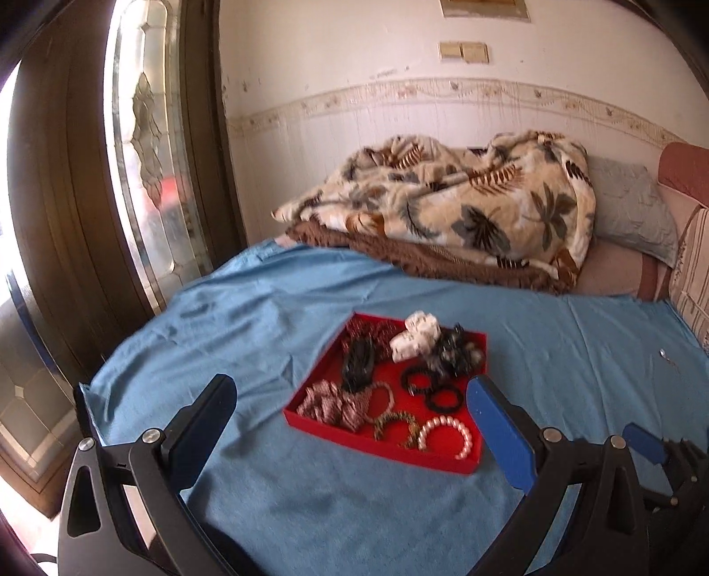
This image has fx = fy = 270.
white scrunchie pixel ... (414, 338)
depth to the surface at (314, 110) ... 89.6 cm.
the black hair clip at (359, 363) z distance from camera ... 37.1 cm.
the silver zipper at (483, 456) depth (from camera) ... No silver zipper in view.
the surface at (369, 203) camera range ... 72.2 cm.
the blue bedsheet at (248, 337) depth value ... 49.0 cm.
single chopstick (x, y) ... Single chopstick not found.
